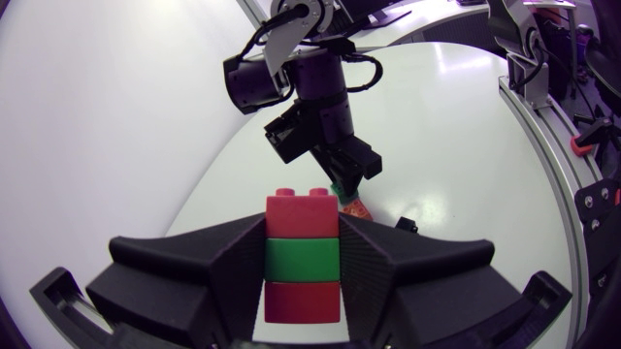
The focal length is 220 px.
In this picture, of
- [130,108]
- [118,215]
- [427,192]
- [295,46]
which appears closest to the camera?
[295,46]

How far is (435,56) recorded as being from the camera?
1.655 feet

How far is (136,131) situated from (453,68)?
0.910m

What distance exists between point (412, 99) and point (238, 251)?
474mm

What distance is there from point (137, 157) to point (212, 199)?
28.2 cm

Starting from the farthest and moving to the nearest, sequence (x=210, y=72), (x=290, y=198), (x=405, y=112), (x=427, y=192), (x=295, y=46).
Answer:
(x=210, y=72) → (x=405, y=112) → (x=427, y=192) → (x=295, y=46) → (x=290, y=198)

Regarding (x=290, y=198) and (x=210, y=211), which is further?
(x=210, y=211)

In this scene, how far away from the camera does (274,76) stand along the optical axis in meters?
0.200

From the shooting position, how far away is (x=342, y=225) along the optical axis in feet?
0.299

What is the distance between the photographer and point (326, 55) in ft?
0.630

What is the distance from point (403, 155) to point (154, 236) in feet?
2.271

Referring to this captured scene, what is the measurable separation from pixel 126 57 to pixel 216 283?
0.819m

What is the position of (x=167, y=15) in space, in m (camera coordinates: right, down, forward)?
(-0.544, -0.585, 0.641)

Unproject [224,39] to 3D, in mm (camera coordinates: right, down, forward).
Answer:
(-363, -570, 909)

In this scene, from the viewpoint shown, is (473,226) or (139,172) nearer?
(473,226)

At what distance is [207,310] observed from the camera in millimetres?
34

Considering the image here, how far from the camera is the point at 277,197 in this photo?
10.0cm

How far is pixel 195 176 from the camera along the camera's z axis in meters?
0.713

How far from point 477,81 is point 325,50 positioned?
39.2cm

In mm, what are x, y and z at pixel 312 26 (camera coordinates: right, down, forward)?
(11, -116, 172)

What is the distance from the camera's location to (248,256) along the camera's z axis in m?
0.067

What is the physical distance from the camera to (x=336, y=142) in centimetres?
23.8

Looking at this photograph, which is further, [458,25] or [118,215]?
[458,25]
